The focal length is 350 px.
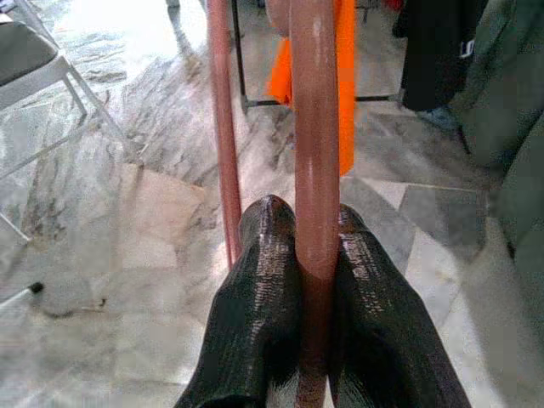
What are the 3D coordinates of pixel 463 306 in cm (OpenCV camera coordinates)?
(46.1, 25.0, 83.1)

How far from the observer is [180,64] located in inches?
57.41

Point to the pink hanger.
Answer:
(315, 127)

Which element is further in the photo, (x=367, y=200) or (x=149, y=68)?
(x=149, y=68)

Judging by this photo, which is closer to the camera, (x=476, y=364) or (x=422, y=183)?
(x=476, y=364)

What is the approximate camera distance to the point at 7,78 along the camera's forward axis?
2.511ft

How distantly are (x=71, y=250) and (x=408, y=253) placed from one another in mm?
929

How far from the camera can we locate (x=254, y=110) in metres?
1.251

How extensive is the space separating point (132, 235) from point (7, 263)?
0.348m

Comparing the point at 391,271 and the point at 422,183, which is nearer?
the point at 391,271

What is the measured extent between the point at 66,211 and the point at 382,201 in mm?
950

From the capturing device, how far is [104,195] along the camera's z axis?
42.36 inches

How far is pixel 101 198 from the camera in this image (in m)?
1.070

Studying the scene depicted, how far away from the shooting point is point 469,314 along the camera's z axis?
2.698 feet

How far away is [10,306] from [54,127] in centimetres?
69.4

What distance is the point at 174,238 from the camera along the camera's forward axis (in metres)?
0.971

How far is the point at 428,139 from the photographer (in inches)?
43.88

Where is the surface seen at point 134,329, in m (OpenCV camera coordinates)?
(-0.338, 0.309, 0.839)
